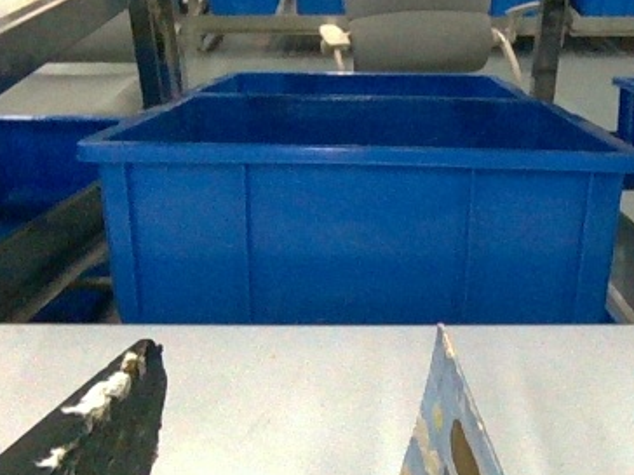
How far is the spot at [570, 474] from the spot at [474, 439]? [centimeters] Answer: 20.5 centimeters.
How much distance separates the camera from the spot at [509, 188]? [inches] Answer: 22.4 inches.
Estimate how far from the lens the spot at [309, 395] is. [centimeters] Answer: 49.5 centimeters.
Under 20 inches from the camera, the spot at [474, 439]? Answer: Yep.
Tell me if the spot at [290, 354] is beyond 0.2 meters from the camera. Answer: Yep.
